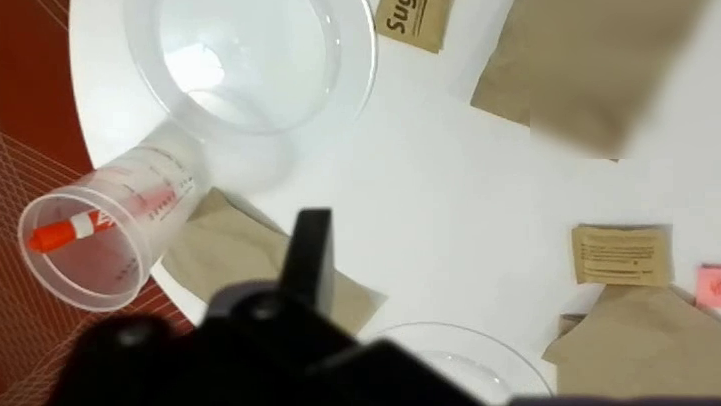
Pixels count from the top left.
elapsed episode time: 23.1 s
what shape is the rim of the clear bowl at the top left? round, a circle
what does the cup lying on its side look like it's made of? It looks like translucent plastic.
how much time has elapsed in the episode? 23.1 s
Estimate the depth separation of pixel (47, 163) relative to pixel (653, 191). 18.5in
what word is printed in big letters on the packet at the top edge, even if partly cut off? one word Sugar
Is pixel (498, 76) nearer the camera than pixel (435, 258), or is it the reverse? Pixel (498, 76)
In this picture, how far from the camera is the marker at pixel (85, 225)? 20.7in
